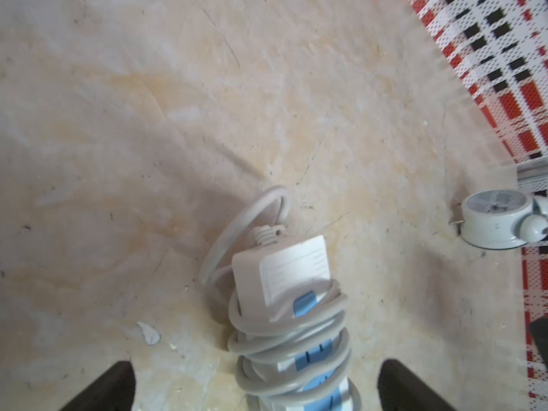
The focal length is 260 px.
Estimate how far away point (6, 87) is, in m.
0.137
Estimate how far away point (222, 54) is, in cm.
21.4
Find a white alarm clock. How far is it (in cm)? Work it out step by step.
Pixel: (506, 216)
Edge pixels: (509, 189), (511, 248)
Span in pixels = √((511 − 509)² + (248 − 189)²) = 59 px
Actual span ≈ 8.1 cm
Depth = focal length × actual span ÷ span in pixels = 260 × 8.1 ÷ 59 = 35.7 cm
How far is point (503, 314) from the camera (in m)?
0.469
